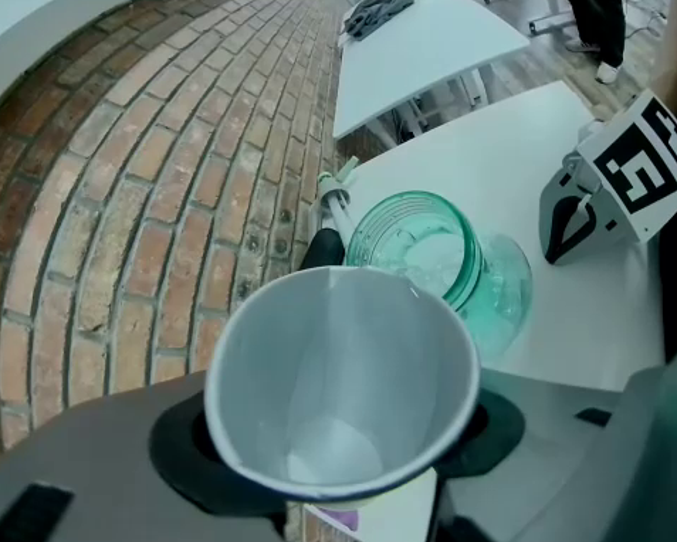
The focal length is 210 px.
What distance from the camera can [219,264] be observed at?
33.9 cm

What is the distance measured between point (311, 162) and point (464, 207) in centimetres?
42.9

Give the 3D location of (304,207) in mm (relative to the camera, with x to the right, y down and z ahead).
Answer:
(-84, -155, 508)

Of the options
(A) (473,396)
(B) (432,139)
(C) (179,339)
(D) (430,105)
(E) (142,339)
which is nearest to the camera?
(A) (473,396)

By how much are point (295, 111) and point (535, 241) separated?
0.669 metres

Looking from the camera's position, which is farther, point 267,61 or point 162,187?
point 267,61

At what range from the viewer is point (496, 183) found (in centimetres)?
26.7

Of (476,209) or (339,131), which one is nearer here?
(476,209)

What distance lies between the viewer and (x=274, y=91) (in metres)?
0.485

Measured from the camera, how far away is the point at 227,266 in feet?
1.147

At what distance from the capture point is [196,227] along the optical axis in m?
0.315

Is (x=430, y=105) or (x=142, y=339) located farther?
(x=430, y=105)

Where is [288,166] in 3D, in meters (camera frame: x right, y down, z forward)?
(-0.124, -0.259, 0.489)

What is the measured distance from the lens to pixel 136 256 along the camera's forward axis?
0.241m

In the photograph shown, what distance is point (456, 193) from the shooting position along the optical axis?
0.307 meters

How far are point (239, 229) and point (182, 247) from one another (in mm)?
110

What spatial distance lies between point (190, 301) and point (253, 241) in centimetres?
15.9

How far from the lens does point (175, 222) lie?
0.947 feet

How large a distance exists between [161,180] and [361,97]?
616 mm

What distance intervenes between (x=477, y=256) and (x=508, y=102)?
416mm

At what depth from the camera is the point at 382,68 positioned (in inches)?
20.67

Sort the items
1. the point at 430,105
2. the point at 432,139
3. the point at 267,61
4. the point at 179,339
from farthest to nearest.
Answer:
1. the point at 430,105
2. the point at 267,61
3. the point at 432,139
4. the point at 179,339

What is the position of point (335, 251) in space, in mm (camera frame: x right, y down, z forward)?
(-5, -34, 380)
